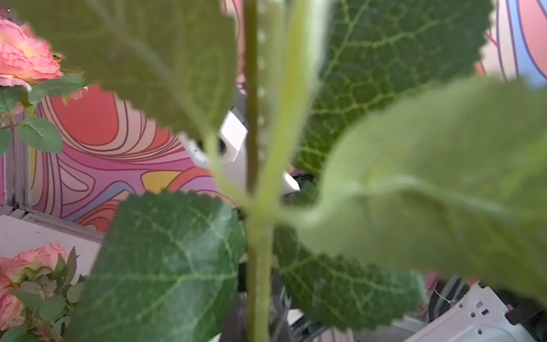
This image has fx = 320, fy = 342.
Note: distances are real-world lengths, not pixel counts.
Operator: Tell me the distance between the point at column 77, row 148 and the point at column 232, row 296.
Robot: Estimated: 0.793 m.
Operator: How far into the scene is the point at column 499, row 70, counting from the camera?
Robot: About 0.594 m from the camera.
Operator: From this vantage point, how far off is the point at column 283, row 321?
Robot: Close to 0.086 m.
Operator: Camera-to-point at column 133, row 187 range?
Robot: The camera is 0.757 m from the point at column 133, row 187.
